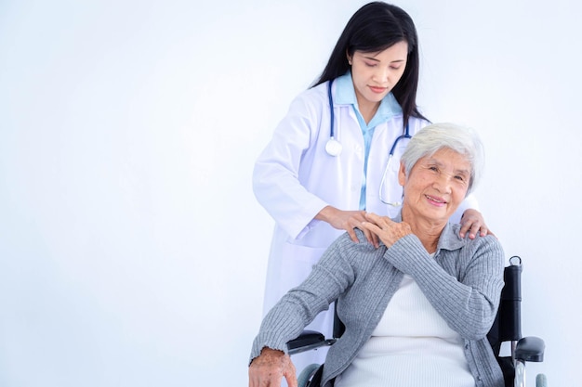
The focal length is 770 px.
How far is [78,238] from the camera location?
316 cm

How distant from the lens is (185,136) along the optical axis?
3.08 m

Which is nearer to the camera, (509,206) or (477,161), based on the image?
(477,161)

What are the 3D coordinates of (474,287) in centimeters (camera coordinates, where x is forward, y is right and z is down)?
(175, 42, 21)

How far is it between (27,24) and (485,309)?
7.64ft

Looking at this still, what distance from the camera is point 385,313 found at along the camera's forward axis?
1.80 m

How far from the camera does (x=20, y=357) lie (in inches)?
127

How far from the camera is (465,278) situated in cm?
181

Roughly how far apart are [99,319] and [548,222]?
181 centimetres

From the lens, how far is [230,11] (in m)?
3.04

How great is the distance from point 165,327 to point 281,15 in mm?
1343

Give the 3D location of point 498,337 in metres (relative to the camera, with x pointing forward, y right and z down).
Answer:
(1.88, 0.51, 0.35)

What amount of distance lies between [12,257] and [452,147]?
6.88 ft

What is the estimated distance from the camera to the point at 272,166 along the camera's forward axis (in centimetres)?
210

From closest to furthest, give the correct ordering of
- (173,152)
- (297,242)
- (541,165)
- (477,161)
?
(477,161) < (297,242) < (541,165) < (173,152)

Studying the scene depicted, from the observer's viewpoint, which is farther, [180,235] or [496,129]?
[180,235]

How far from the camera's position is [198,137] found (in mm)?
3074

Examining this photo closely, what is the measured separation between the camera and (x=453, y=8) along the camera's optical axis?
271cm

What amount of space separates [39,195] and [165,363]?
866mm

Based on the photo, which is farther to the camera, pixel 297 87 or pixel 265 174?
pixel 297 87

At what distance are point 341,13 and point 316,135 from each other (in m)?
0.90

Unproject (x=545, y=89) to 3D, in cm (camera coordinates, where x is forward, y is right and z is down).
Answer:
(257, 85, -35)

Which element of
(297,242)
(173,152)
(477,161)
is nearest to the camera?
(477,161)
